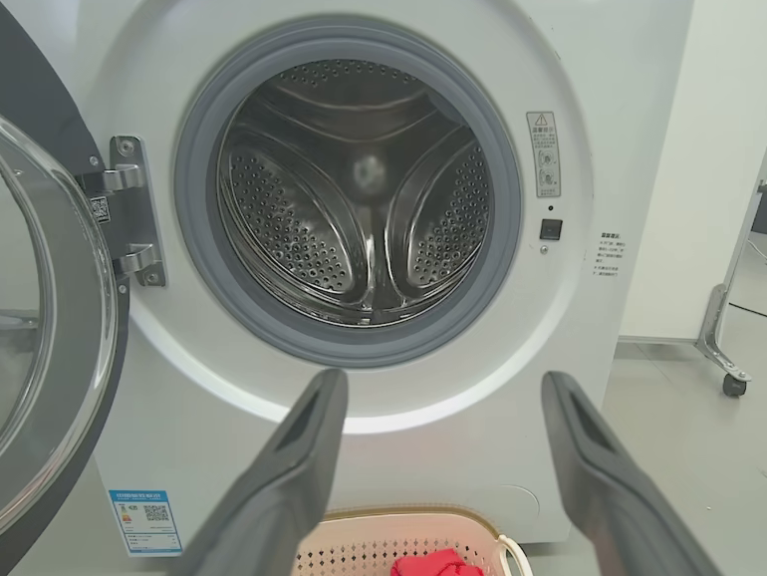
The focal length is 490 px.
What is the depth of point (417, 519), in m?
0.58
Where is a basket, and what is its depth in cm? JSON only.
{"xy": [353, 546], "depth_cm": 58.0}
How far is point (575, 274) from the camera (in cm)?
52.0
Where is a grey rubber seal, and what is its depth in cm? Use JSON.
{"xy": [326, 38], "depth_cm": 41.3}
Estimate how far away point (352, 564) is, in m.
0.58
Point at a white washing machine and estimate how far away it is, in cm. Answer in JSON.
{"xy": [299, 227], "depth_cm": 80.1}
